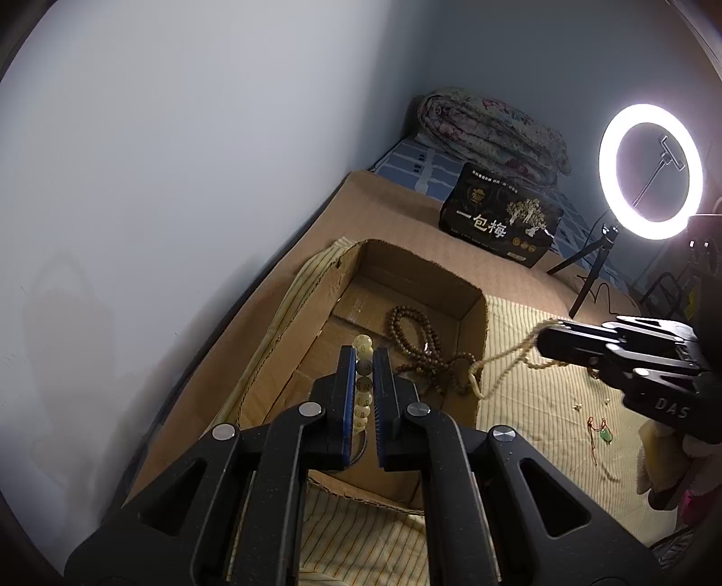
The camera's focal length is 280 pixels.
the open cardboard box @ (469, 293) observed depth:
31.8 cm
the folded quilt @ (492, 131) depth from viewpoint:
94.0 cm
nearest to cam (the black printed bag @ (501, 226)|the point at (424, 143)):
The black printed bag @ (501, 226)
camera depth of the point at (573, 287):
51.9 cm
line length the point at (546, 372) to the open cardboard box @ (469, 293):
18.2 cm
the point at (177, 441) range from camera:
17.9 cm
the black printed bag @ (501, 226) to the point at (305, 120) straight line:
40.0 cm
